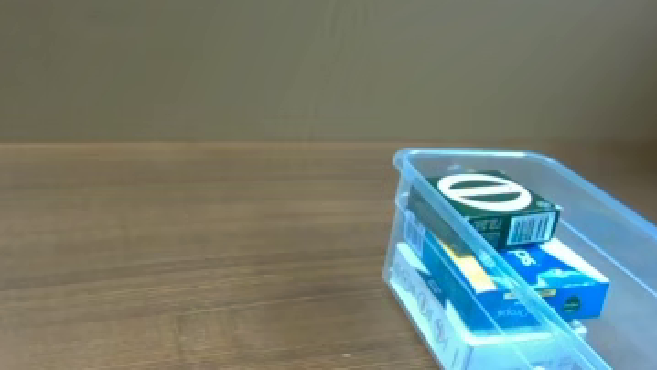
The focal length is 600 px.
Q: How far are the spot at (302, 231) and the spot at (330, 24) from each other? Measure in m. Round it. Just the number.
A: 0.24
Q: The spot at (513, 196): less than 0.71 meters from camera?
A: yes
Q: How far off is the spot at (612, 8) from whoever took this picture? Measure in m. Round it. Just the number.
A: 0.76
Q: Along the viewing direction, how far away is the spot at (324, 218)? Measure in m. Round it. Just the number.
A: 0.52
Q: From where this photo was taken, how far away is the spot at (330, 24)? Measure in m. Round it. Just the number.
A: 0.63
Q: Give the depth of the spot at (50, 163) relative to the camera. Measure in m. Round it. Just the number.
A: 0.54
